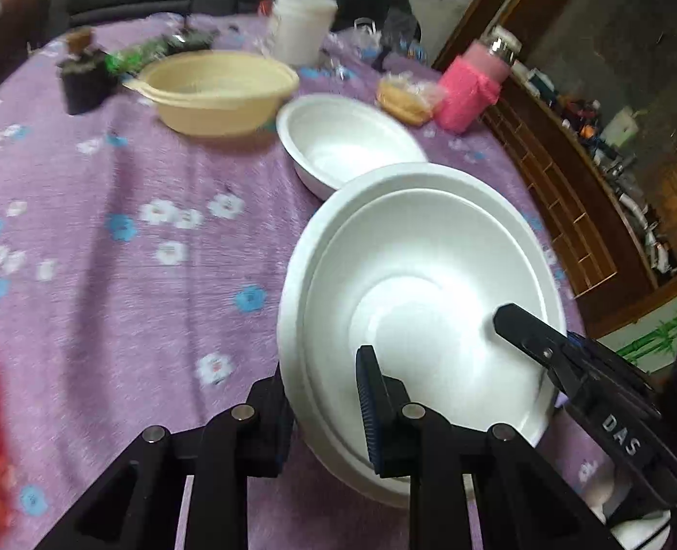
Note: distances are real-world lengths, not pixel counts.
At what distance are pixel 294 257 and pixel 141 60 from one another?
345mm

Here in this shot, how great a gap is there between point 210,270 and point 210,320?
32 mm

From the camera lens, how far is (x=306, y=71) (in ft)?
1.10

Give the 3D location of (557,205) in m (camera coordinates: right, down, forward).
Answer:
(0.688, -0.216, 0.730)

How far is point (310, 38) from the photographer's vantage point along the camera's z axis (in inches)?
11.83

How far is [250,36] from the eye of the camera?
0.34m

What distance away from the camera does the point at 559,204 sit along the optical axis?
72.2cm

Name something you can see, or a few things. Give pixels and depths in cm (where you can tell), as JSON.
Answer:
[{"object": "stacked white bowls", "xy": [419, 300], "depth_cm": 15.7}, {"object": "beige strainer basket", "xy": [218, 91]}, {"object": "white tub", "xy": [303, 23], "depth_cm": 27.5}, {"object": "purple floral tablecloth", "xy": [102, 261], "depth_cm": 14.4}]

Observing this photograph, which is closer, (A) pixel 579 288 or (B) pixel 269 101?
(B) pixel 269 101

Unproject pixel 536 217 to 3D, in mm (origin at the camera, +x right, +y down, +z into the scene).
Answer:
(281, -81, 350)

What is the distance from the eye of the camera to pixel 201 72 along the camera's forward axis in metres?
0.23

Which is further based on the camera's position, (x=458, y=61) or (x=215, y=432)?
(x=458, y=61)

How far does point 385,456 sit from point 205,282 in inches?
5.75

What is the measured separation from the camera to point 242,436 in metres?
0.07

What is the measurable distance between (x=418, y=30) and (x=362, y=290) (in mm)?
1590

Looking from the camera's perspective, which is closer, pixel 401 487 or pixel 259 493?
pixel 401 487

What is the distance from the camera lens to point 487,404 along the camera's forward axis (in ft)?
0.44

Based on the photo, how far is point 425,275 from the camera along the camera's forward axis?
0.519 ft
